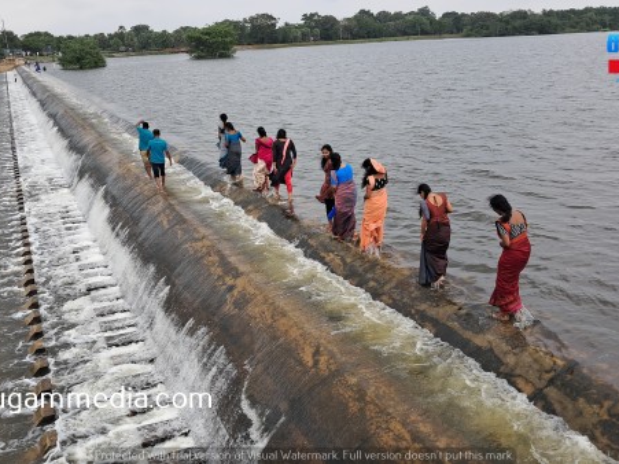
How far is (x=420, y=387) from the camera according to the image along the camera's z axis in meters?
6.74

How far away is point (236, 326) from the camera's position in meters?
8.55

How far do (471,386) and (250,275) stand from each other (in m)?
4.33

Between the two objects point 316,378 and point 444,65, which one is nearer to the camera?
point 316,378

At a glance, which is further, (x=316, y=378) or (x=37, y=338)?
(x=37, y=338)

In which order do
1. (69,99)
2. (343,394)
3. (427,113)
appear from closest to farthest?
(343,394) < (427,113) < (69,99)

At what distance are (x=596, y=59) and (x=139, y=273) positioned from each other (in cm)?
6962

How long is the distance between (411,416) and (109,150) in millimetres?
18147

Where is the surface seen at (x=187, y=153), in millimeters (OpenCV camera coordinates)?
(-5137, -3318, 24020)

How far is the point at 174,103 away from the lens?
47313 millimetres

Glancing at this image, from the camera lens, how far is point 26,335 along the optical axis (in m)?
10.3

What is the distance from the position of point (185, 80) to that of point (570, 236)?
209 feet

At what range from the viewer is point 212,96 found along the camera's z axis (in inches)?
2015

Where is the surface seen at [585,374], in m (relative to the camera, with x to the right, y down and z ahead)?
(3.36, 1.73, 6.99)

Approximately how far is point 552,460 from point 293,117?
3268cm

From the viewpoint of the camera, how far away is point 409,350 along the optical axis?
762 cm

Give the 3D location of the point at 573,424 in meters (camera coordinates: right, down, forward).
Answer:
(2.84, 2.08, 6.19)

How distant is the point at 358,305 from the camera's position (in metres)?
8.94

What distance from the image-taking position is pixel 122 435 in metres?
7.76

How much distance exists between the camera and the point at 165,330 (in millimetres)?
9745

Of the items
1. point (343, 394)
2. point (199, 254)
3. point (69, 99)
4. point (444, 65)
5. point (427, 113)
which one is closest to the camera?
point (343, 394)

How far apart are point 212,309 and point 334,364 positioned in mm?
2813

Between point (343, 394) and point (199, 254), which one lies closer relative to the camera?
point (343, 394)
